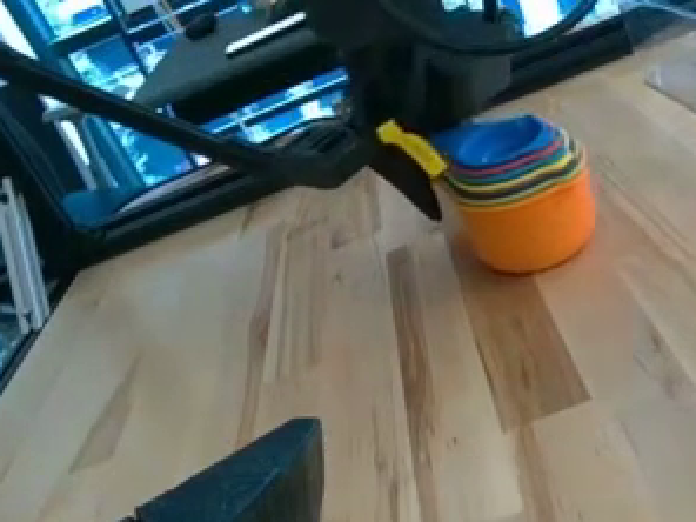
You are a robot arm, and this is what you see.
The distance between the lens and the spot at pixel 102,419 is 0.52m.
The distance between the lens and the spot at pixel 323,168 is 0.44m.
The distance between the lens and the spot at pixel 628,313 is 0.38m.
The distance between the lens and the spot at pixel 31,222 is 0.79m.
